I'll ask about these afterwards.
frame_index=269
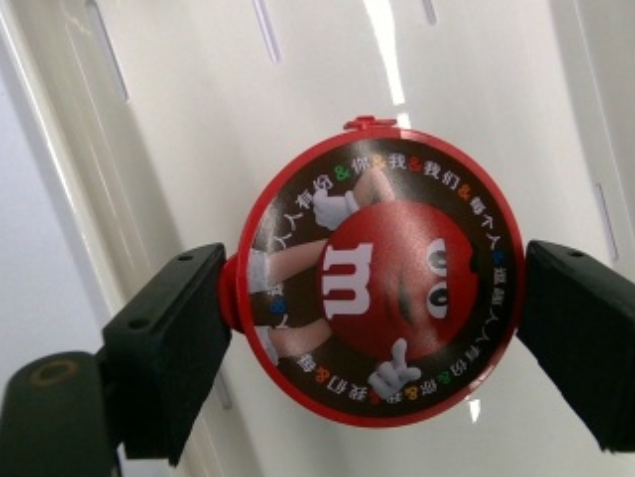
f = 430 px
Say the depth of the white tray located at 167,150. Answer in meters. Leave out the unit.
0.156
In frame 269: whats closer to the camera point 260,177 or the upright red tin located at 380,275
upright red tin located at 380,275
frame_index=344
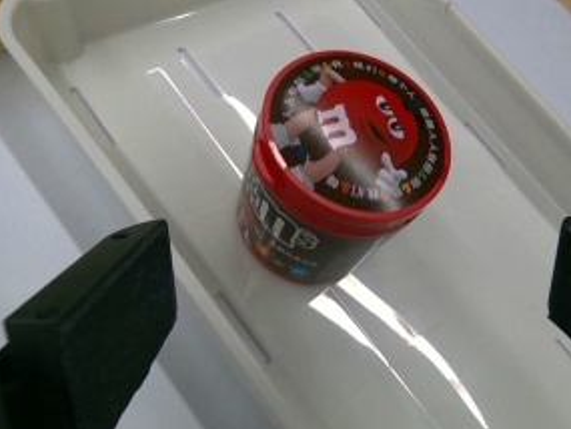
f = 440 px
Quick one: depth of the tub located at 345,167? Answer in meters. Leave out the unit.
0.128
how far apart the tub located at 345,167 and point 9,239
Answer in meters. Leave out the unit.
0.135
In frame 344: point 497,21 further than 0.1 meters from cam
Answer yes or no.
yes
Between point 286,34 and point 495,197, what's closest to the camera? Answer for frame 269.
point 495,197
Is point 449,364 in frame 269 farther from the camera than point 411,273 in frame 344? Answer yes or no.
no
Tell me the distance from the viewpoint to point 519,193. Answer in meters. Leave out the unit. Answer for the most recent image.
0.239
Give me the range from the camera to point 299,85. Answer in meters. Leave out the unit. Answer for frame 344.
0.138
